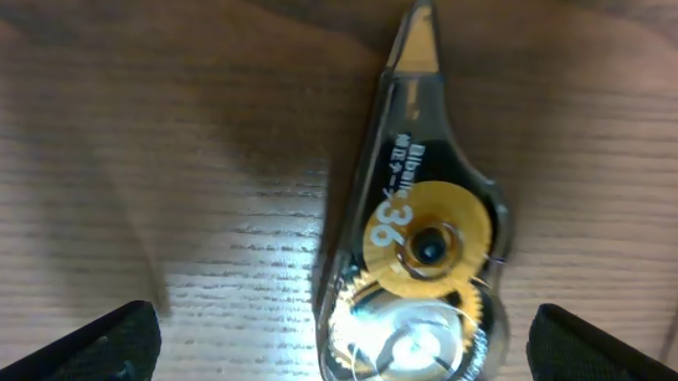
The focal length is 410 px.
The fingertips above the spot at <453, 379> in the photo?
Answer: Yes.
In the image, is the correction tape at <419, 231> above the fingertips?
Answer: Yes.
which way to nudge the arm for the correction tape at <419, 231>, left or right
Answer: Looks like right.
